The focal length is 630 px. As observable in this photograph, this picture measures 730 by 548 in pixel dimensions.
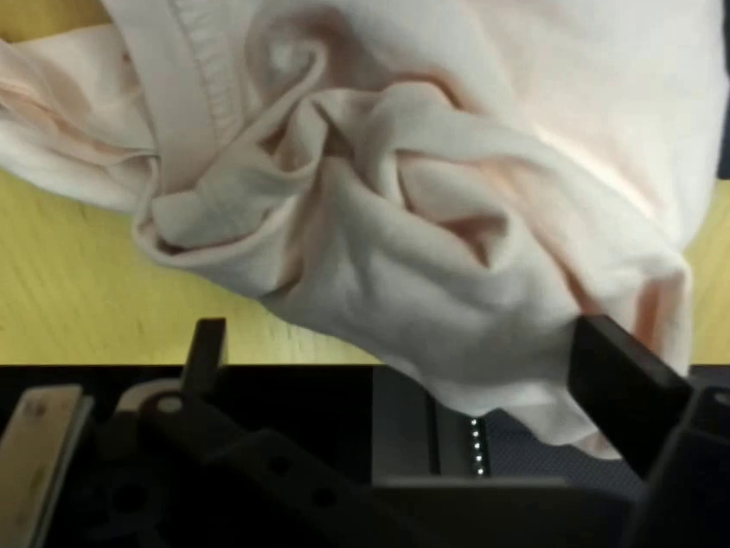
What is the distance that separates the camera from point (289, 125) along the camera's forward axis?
0.17m

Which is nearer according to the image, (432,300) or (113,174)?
(432,300)

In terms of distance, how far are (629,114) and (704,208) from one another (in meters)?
0.04

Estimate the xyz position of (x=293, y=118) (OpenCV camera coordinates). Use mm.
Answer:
(-19, -41, 167)

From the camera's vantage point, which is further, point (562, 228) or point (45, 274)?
point (45, 274)

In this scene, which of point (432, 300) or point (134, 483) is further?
point (432, 300)

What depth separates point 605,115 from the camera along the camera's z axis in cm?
17.0

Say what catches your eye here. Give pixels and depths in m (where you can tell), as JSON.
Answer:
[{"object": "peach t-shirt", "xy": [410, 204]}, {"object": "table", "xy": [22, 290], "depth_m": 0.280}]

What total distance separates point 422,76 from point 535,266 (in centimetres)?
5.4

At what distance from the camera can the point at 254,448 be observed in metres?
0.09

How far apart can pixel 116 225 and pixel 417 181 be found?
0.15 metres

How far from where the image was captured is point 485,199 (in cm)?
14.9

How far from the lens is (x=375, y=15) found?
155mm

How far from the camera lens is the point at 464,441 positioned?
324 millimetres

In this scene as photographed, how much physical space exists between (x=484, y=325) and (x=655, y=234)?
0.150 feet

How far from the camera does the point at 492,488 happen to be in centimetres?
9.5

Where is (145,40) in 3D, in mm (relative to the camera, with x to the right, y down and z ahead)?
(-59, -63, 166)

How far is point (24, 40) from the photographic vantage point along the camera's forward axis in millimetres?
200
